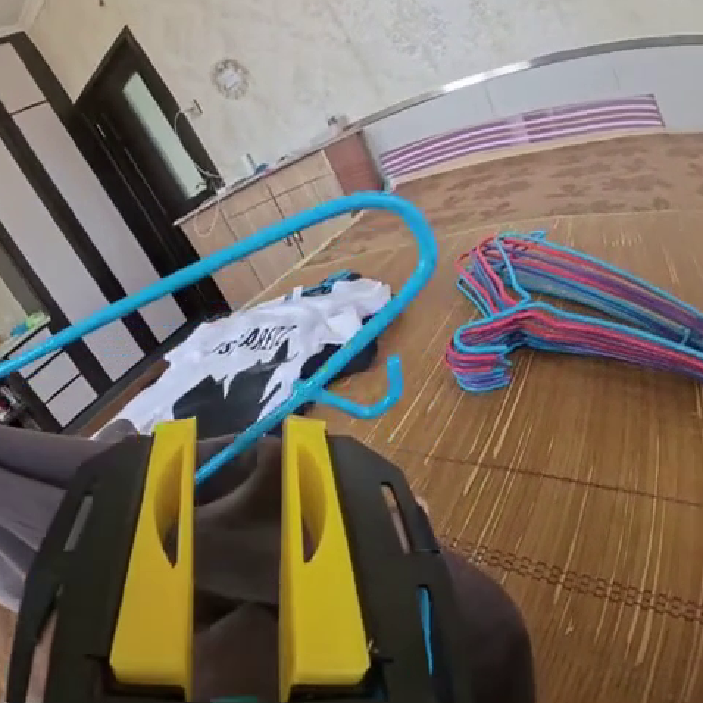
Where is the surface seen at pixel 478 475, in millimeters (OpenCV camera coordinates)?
(140, 125, 425)

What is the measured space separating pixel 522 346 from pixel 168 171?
3.50 metres

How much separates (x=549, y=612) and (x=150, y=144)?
389.6cm

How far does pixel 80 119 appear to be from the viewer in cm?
305.3

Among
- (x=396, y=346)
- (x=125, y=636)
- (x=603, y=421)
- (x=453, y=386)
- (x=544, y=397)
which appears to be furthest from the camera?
(x=396, y=346)

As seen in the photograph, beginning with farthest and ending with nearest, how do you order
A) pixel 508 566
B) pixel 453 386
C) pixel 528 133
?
pixel 528 133 → pixel 453 386 → pixel 508 566

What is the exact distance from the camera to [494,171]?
1.77m

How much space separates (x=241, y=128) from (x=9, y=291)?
2576 mm

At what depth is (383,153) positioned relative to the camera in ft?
7.50

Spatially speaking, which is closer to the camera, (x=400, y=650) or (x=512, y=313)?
(x=400, y=650)

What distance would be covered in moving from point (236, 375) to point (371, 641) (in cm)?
81.0

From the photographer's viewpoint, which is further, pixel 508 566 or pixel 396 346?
pixel 396 346

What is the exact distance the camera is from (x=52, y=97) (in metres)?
2.83

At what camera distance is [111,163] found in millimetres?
3284

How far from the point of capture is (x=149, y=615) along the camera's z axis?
0.05 metres

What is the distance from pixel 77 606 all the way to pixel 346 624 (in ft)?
0.15

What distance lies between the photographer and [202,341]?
1.12 meters

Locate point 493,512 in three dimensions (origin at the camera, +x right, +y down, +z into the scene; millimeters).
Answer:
(145, 148, 378)

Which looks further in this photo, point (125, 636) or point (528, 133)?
point (528, 133)

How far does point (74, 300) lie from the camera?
3.01 meters

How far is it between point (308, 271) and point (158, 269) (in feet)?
9.16

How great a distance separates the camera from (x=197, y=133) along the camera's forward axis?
2.76m

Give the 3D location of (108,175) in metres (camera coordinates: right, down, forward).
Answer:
(-2.146, -1.757, 3.273)
